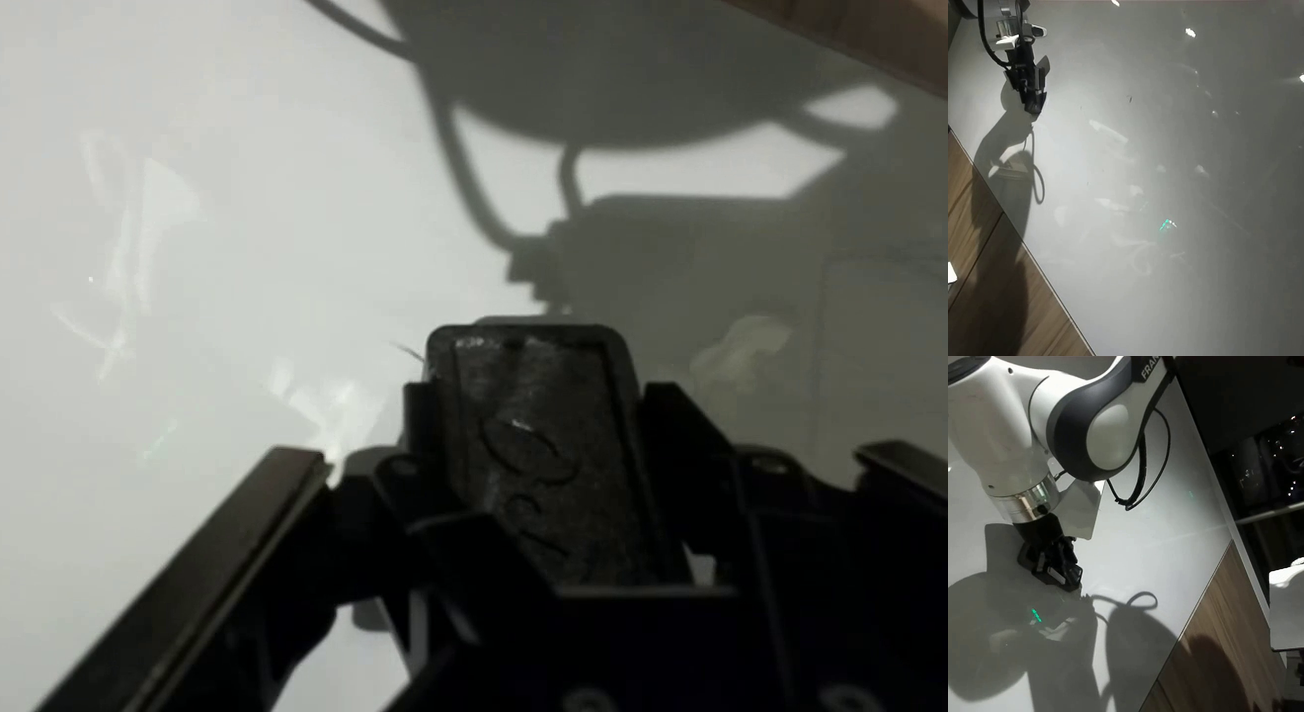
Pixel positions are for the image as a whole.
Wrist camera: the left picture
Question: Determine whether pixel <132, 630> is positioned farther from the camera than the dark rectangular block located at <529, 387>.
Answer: No.

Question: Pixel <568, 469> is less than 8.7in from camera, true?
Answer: Yes.

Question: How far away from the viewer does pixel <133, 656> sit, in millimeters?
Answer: About 80mm.

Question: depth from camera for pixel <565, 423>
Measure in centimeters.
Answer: About 16.1cm.

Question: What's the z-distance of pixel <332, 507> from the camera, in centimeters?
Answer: About 11.8cm.

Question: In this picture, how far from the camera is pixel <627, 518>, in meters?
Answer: About 0.150m.

